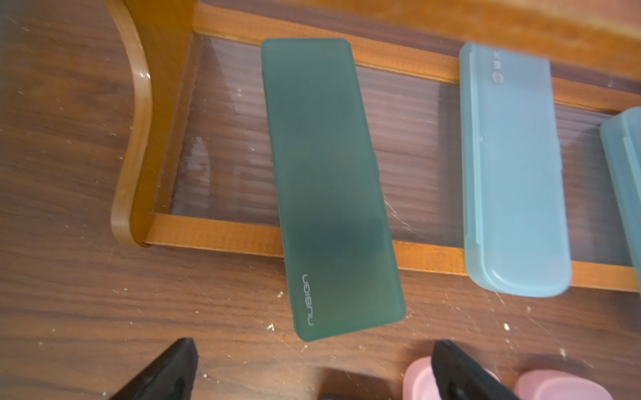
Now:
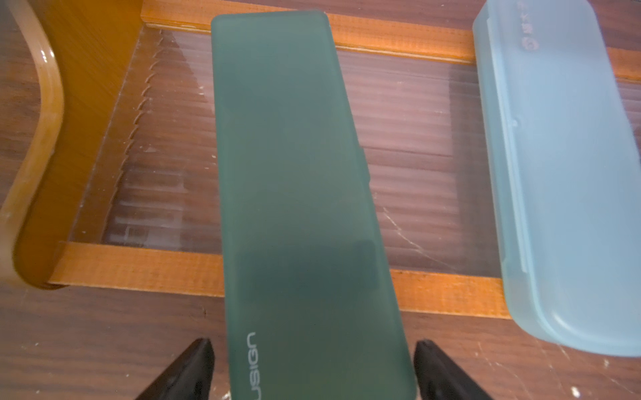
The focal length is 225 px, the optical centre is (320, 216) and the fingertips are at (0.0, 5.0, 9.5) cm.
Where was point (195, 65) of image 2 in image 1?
[233, 70]
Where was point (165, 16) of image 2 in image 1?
[212, 27]
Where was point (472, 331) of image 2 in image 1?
[442, 286]
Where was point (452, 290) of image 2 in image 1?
[430, 255]
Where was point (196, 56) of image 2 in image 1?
[230, 62]
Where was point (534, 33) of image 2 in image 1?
[502, 70]
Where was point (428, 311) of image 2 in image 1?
[413, 269]
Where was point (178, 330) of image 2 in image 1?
[232, 281]
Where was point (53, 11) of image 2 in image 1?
[148, 37]
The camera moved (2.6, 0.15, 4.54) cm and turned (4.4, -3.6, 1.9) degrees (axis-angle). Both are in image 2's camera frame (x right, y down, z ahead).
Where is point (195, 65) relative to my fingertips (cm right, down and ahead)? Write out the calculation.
In image 1: (233, 70)
Lens distortion: small
Without the rotation = (233, 70) rotated by (-4.4, 3.6, -1.9) degrees = (248, 99)
Shift in x = 248 - 195 = 53 px
Pixels from centre = 248 - 320 = -72 px
Depth = (focal length · move right - pixels from centre · move ahead) / shift = (225 · 2.6 - (-72) · 4.54) / 53 = (585 - (-326.88)) / 53 = 911.88 / 53 = 17.2 cm
Right of the camera ≈ -9.6 cm
Down from the camera ≈ -10.9 cm
From the fingertips = (right, down, depth) - fingertips = (-9.6, -10.9, 17.2) - (0.0, 5.0, 9.5) = (-9.6, -15.9, 7.7) cm
If I closed now, would that point be between the fingertips? no
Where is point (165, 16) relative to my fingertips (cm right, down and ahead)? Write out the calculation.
In image 1: (212, 27)
Lens distortion: small
Without the rotation = (212, 27) rotated by (-4.4, 3.6, -1.9) degrees = (229, 62)
Shift in x = 229 - 165 = 64 px
Pixels from centre = 229 - 320 = -91 px
Depth = (focal length · move right - pixels from centre · move ahead) / shift = (225 · 2.6 - (-91) · 4.54) / 64 = (585 - (-413.14)) / 64 = 998.14 / 64 = 15.6 cm
Right of the camera ≈ -10.8 cm
Down from the camera ≈ -13.0 cm
From the fingertips = (right, down, depth) - fingertips = (-10.8, -13.0, 15.6) - (0.0, 5.0, 9.5) = (-10.8, -18.0, 6.1) cm
If I closed now, would that point be between the fingertips? no
